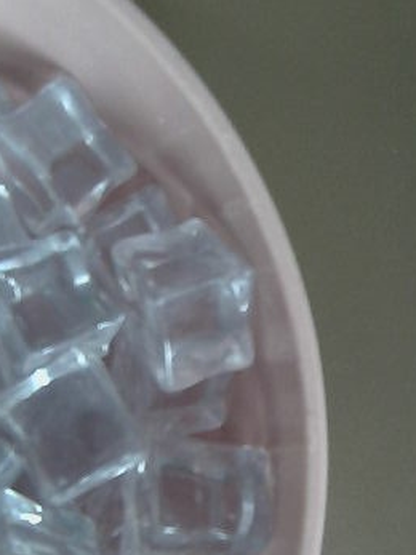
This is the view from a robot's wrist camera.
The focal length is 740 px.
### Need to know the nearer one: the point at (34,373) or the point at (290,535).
the point at (290,535)

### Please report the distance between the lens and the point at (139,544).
around 5.7in

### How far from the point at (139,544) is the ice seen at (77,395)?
around 1.3in

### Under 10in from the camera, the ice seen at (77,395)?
yes

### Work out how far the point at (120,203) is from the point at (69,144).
around 0.6in

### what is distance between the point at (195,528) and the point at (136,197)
around 2.7in

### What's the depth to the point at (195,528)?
around 5.7in

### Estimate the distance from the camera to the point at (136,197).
around 6.1in

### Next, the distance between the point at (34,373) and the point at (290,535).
around 2.4in

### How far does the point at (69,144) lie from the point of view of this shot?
around 6.1in

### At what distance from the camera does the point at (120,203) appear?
around 6.1in

